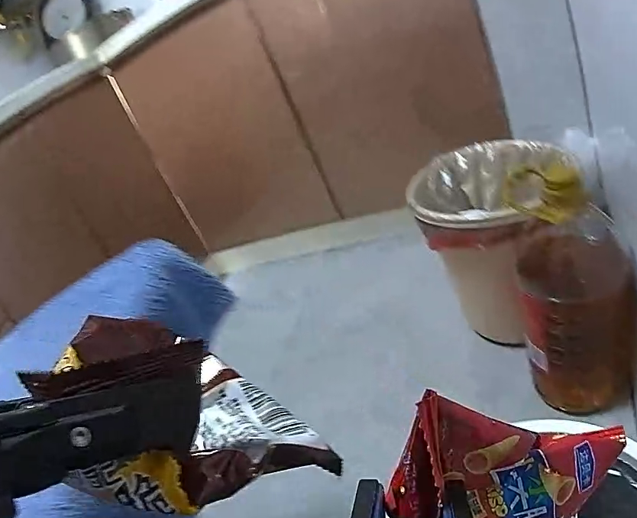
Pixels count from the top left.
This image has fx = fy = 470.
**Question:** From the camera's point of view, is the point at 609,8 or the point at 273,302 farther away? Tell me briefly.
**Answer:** Farther: the point at 273,302

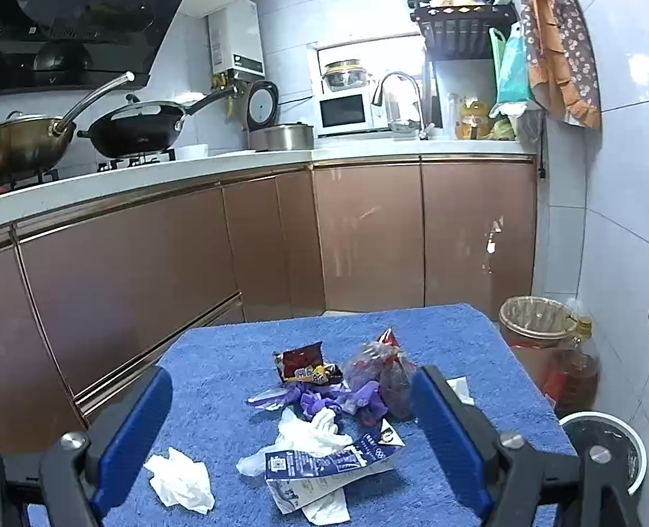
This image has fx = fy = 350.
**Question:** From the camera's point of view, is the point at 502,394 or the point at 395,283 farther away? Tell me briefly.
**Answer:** Farther: the point at 395,283

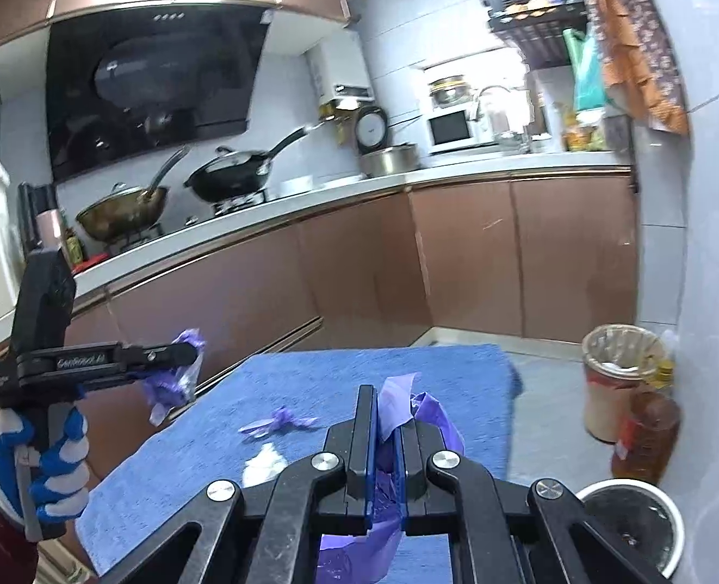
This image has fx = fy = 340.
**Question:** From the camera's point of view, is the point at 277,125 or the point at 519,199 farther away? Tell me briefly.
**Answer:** Farther: the point at 277,125

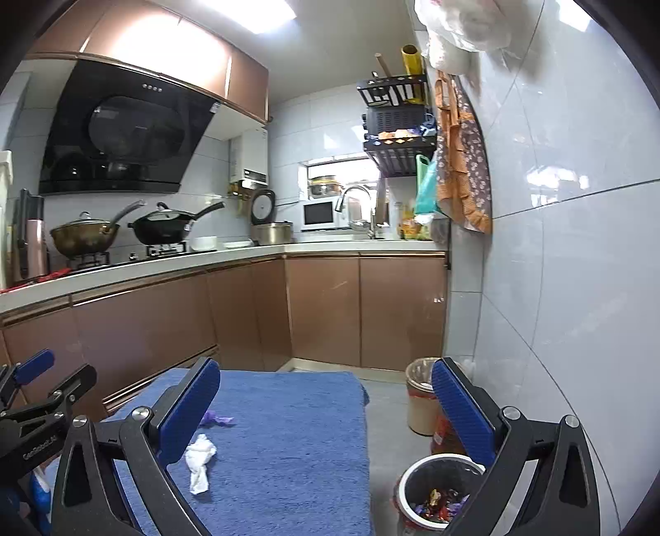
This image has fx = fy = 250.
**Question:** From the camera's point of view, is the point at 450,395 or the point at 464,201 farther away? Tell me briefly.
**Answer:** Farther: the point at 464,201

